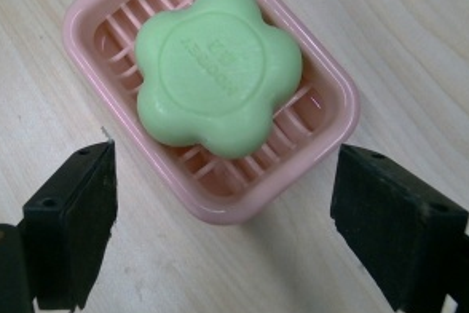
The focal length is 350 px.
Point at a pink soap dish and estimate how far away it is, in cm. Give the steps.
Position in the image: (225, 189)
Opposite edges: (131, 135), (287, 8)
Span in the image = √((287 - 131)² + (135 - 8)²) = 201 px
True span ≈ 8.4 cm
Distance from the camera = focal length × true span / span in the image = 350 × 8.4 / 201 = 14.6 cm
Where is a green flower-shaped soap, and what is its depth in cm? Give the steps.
Position in the image: (217, 61)
Opposite edges: (141, 72), (300, 72)
Span in the image = 300 - 141 = 159 px
True span ≈ 5.9 cm
Distance from the camera = focal length × true span / span in the image = 350 × 5.9 / 159 = 13.0 cm
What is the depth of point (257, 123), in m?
0.122
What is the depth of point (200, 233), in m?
0.169
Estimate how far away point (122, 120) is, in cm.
14.9
